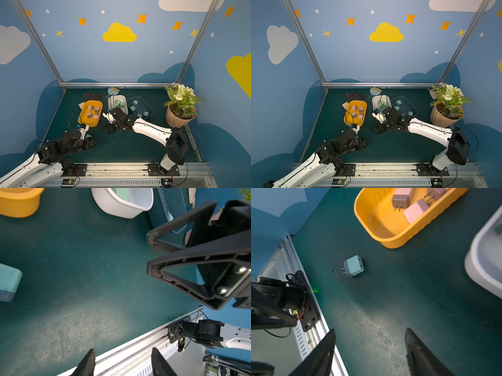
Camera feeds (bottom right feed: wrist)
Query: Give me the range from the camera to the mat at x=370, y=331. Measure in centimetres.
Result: Depth: 25.3 cm.
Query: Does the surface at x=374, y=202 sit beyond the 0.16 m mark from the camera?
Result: yep
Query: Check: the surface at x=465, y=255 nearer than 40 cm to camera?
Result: yep
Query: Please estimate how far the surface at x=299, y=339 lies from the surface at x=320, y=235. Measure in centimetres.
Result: I get 33.7 cm.
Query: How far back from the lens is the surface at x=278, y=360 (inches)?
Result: About 13.5 in.
